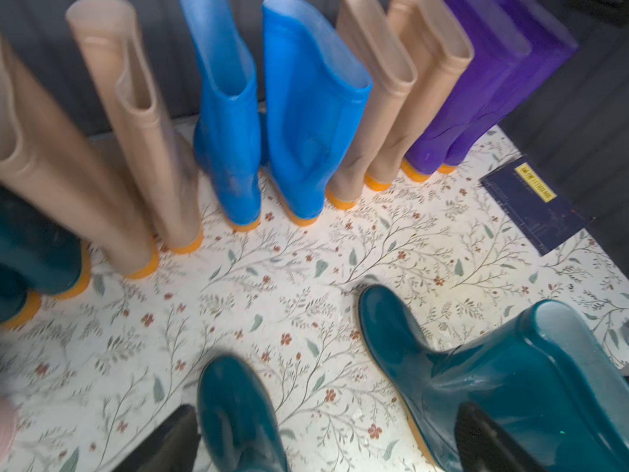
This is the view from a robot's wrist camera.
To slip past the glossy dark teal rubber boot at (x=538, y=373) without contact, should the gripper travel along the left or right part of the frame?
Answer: left
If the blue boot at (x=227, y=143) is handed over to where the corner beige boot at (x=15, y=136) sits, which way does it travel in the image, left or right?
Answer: left
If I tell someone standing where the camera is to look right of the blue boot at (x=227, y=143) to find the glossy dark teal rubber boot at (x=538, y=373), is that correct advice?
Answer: yes
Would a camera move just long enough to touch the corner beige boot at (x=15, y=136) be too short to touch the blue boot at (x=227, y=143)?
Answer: yes
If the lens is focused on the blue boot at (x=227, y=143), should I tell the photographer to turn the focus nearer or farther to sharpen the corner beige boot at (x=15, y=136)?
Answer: nearer
